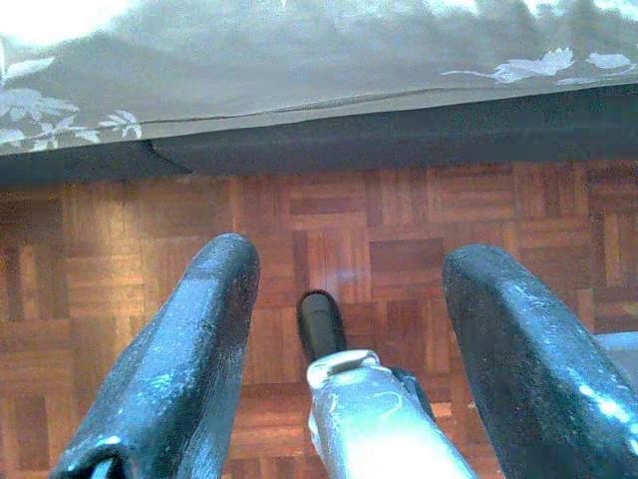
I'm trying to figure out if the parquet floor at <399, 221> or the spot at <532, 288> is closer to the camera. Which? spot at <532, 288>
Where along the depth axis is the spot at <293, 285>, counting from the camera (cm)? 70.8
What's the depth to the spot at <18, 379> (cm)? 70.3
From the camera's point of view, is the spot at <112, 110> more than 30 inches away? no
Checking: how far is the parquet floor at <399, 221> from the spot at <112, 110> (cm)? 49.0
